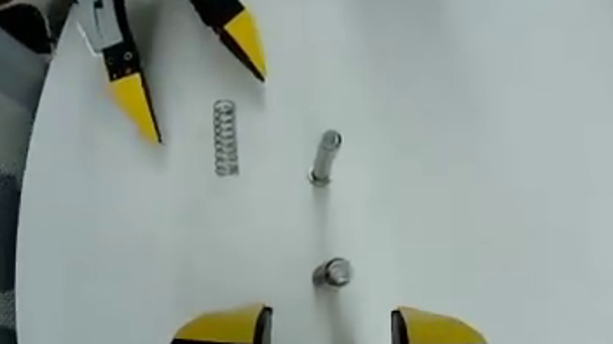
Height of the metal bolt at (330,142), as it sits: 0.058 m
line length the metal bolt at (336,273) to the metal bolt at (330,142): 0.070 m
